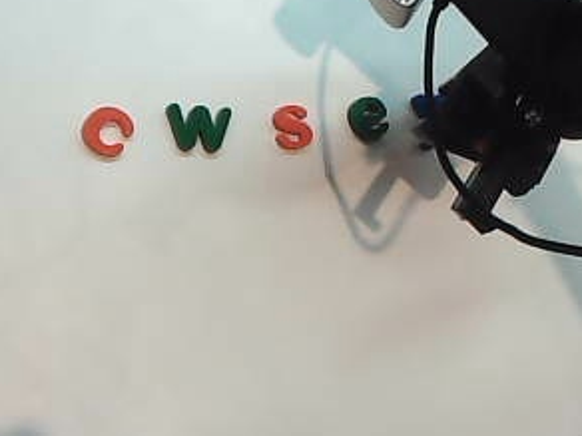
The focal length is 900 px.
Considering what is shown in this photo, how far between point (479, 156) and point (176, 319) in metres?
0.166

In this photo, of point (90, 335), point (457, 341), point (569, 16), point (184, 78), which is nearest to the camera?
point (569, 16)

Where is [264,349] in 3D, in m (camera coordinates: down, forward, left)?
(0.066, 0.460, 0.013)

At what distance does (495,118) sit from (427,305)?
13.3 cm

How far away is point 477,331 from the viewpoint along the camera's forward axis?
50.5cm

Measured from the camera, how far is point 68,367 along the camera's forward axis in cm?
42.6

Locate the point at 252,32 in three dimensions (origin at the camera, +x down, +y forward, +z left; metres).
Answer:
(-0.100, 0.483, 0.021)

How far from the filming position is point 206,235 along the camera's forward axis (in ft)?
1.502

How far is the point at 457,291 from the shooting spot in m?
0.504

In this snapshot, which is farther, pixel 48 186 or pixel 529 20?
pixel 48 186

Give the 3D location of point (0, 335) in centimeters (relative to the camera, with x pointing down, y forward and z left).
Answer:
(5.2, 41.9, 12.8)

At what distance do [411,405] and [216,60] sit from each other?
209 millimetres

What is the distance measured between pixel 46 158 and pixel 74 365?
9.7 centimetres

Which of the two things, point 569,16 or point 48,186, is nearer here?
point 569,16

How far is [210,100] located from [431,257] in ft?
0.491

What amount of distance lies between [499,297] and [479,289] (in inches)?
0.54

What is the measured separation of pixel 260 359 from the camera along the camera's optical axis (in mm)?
458

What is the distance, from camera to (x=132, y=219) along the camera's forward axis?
44.6 centimetres

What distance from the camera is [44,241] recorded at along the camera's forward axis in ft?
1.413

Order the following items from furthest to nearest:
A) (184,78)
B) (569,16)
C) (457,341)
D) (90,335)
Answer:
(457,341) > (184,78) > (90,335) > (569,16)

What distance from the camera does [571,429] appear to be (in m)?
0.517

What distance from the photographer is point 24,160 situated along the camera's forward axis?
0.433 metres

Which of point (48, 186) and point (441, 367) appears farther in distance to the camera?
point (441, 367)
